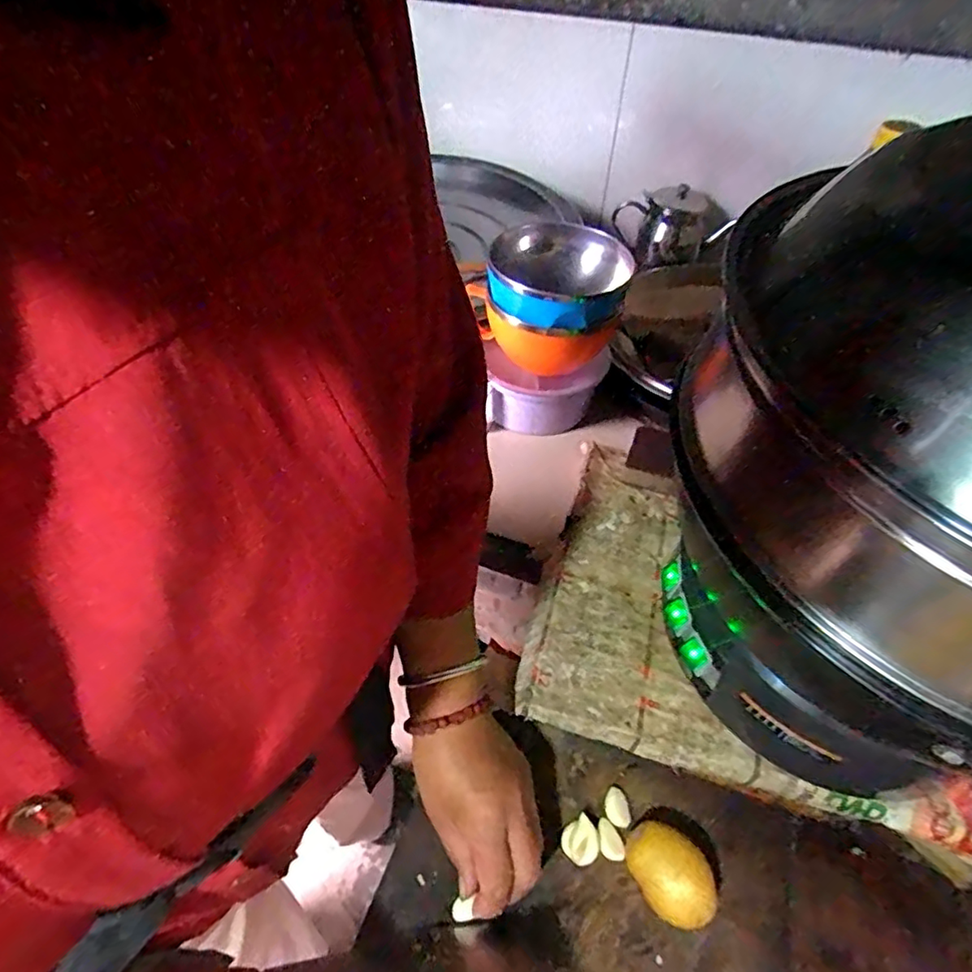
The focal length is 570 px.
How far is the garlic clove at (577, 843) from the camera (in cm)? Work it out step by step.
Edges: (566, 825), (596, 859)
Real size ≈ 3.4 cm
Size in the image = sqrt((596 - 566)^2 + (859 - 825)^2) = 45 px
Depth = focal length * real size / size in the image = 570 * 3.4 / 45 = 43.1 cm
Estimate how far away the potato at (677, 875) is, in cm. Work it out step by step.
Edges: (643, 820), (702, 929)
Real size ≈ 8.5 cm
Size in the image = sqrt((702 - 643)^2 + (929 - 820)^2) = 124 px
Depth = focal length * real size / size in the image = 570 * 8.5 / 124 = 39.1 cm
